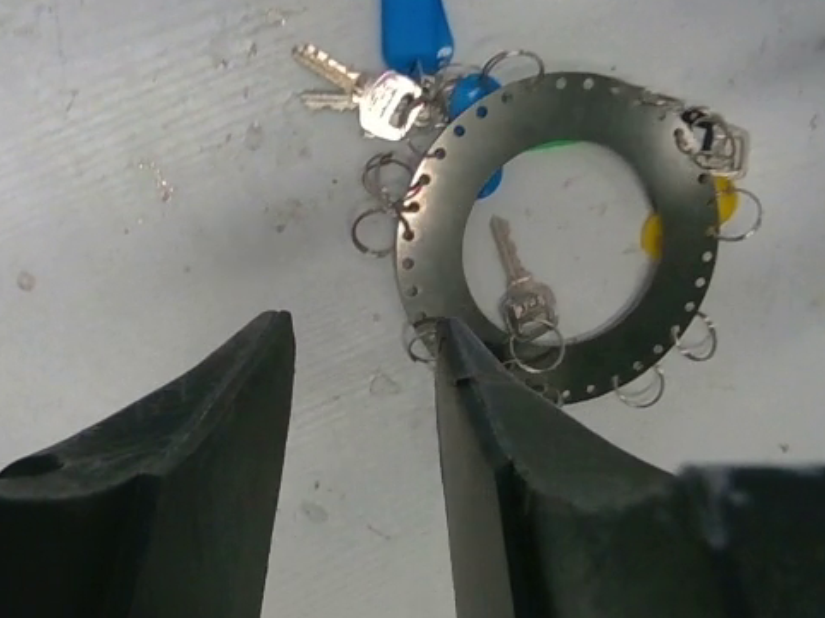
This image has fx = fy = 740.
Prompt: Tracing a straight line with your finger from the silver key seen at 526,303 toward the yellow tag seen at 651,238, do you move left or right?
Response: right

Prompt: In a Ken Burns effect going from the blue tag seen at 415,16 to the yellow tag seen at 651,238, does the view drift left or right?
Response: right

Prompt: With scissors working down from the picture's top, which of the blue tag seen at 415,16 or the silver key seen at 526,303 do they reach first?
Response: the blue tag

